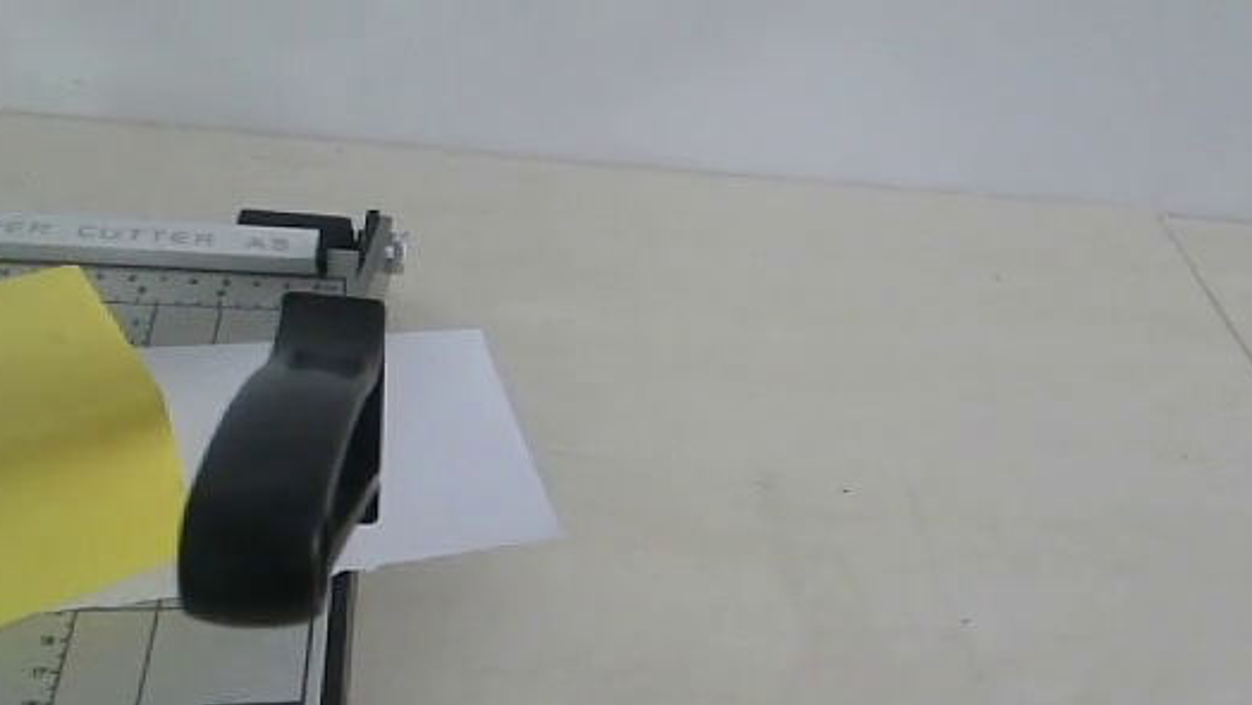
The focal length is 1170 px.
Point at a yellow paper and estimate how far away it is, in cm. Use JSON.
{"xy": [72, 464], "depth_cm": 29.1}
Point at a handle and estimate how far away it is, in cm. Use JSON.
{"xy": [285, 483], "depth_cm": 16.5}
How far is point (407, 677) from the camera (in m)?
0.370
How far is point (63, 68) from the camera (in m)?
0.536
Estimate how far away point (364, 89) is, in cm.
56.1
